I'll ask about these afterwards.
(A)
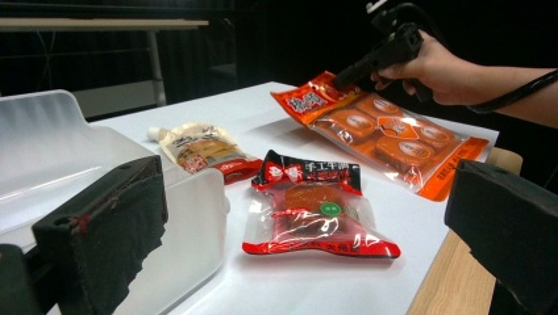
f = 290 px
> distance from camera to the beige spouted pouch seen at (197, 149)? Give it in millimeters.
343
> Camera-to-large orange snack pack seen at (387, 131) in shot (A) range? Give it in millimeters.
393
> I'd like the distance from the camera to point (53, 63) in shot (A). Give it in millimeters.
1574
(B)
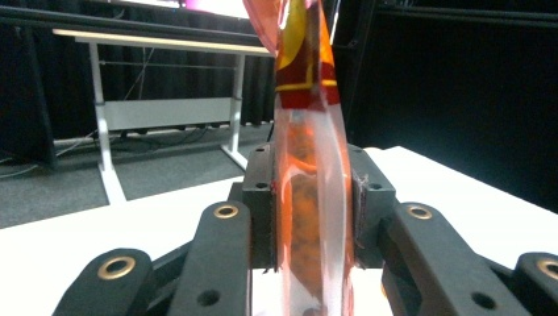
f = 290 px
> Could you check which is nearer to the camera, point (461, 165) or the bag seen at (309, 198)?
bag seen at (309, 198)
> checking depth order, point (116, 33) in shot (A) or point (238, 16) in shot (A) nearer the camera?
point (238, 16) in shot (A)
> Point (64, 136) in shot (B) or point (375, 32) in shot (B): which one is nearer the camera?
point (375, 32) in shot (B)
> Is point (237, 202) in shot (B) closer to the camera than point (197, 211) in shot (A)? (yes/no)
yes
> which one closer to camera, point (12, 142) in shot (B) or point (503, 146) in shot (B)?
point (503, 146) in shot (B)
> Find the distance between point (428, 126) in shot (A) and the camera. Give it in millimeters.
411
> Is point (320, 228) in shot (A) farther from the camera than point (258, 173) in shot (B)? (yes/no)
yes
